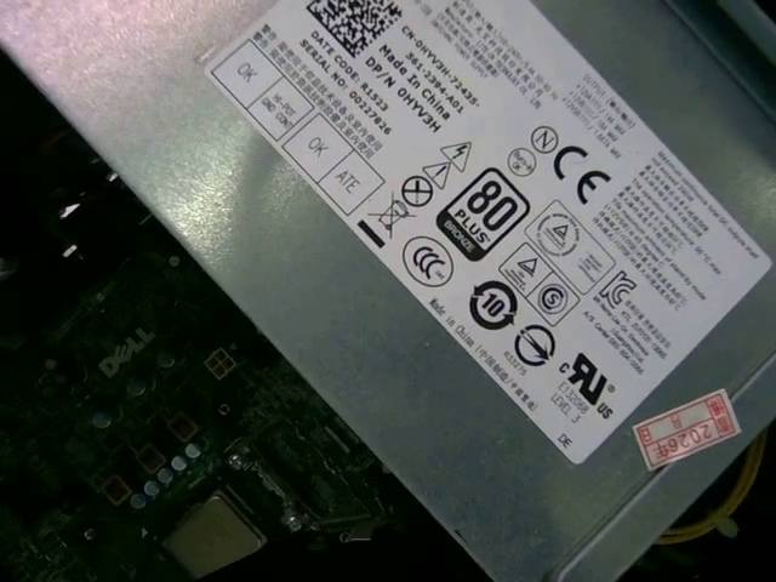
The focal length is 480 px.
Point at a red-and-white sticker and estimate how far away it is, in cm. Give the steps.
Position in the image: (669, 437)
Opposite edges: (640, 449), (733, 410)
Span in the image = √((733 − 640)² + (449 − 410)²) = 101 px
Actual span ≈ 1.5 cm
Depth = focal length × actual span / span in the image = 480 × 1.5 / 101 = 7.1 cm
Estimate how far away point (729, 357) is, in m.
0.070
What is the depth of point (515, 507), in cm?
6.8
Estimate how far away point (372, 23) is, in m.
0.069
